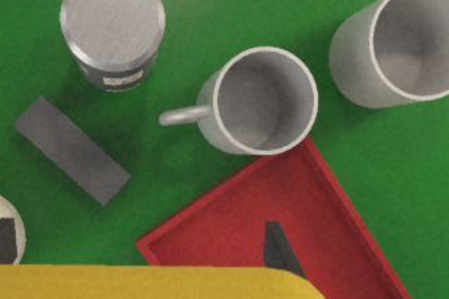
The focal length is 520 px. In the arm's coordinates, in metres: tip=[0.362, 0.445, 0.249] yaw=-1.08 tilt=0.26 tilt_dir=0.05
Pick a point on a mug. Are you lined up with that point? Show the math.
Mug: pixel (253, 103)
Where the gripper would land: (127, 177)
Error right in the image: about 0.111 m
Error up in the image: about 0.065 m
Image right, in the arm's axes = (cos(yaw), sin(yaw)) = (cos(-1.08), sin(-1.08)) = (0.471, -0.882)
Image up, in the arm's axes = (-sin(yaw), cos(yaw)) = (0.882, 0.471)
Move = error right * image right + error up * image up = 0.111 * (0.471, -0.882) + 0.065 * (0.882, 0.471) = (0.110, -0.067) m
Target = tip + move = (0.362, 0.445) + (0.110, -0.067) = (0.472, 0.378) m
Distance to move = sqrt(0.110^2 + (-0.067)^2) = 0.129 m
Lined up (within 0.02 m)? 0.129 >= 0.02, so no
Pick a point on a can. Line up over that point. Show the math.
Can: pixel (113, 27)
Where the gripper would land: (127, 177)
Error right in the image: about -0.011 m
Error up in the image: about 0.100 m
Image right, in the arm's axes = (cos(yaw), sin(yaw)) = (cos(-1.08), sin(-1.08)) = (0.471, -0.882)
Image up, in the arm's axes = (-sin(yaw), cos(yaw)) = (0.882, 0.471)
Move = error right * image right + error up * image up = -0.011 * (0.471, -0.882) + 0.100 * (0.882, 0.471) = (0.083, 0.057) m
Target = tip + move = (0.362, 0.445) + (0.083, 0.057) = (0.445, 0.502) m
Distance to move = sqrt(0.083^2 + 0.057^2) = 0.101 m
Lined up to begin with (within 0.02 m)? 0.101 >= 0.02, so no
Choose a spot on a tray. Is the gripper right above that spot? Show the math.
Tray: pixel (305, 218)
Where the gripper would land: (127, 177)
Error right in the image: about 0.161 m
Error up in the image: about -0.037 m
Image right, in the arm's axes = (cos(yaw), sin(yaw)) = (cos(-1.08), sin(-1.08)) = (0.471, -0.882)
Image up, in the arm's axes = (-sin(yaw), cos(yaw)) = (0.882, 0.471)
Move = error right * image right + error up * image up = 0.161 * (0.471, -0.882) + (-0.037) * (0.882, 0.471) = (0.043, -0.159) m
Target = tip + move = (0.362, 0.445) + (0.043, -0.159) = (0.405, 0.286) m
Distance to move = sqrt(0.043^2 + (-0.159)^2) = 0.165 m
Lined up (within 0.02 m)? 0.165 >= 0.02, so no
